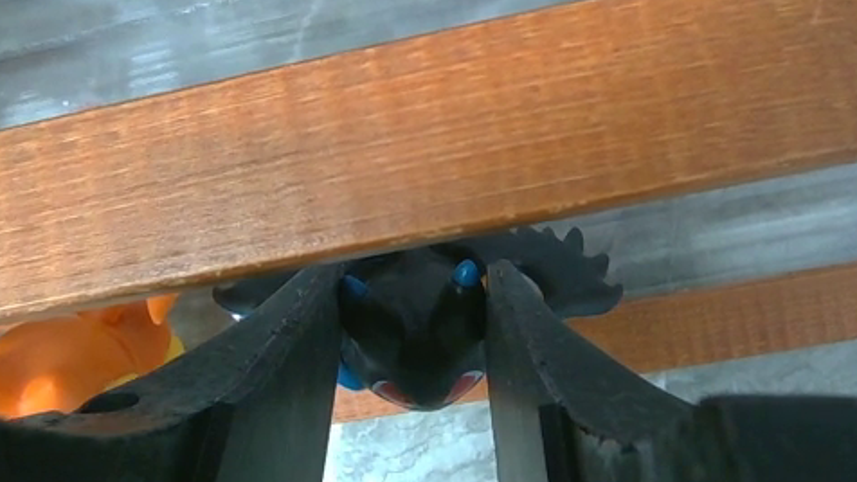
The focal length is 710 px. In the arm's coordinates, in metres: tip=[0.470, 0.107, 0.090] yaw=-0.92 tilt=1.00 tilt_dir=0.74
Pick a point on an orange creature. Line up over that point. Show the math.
Orange creature: pixel (33, 367)
Where the gripper would land: (411, 276)
Error right in the picture ≈ -0.084 m
Error up in the picture ≈ -0.020 m
Picture right, in the arm's axes = (cos(yaw), sin(yaw)) = (cos(-0.92), sin(-0.92)) = (0.606, -0.796)
Picture up, in the arm's axes = (-sin(yaw), cos(yaw)) = (0.796, 0.606)
Move = error right · picture right + error up · picture up = -0.084 · (0.606, -0.796) + (-0.020) · (0.796, 0.606) = (-0.067, 0.055) m
Target = tip + move = (0.470, 0.107) + (-0.067, 0.055) = (0.403, 0.162) m
Length of the move = √((-0.067)² + 0.055²) = 0.087 m
Lined up already (within 0.02 m)? 0.087 ≥ 0.02, so no
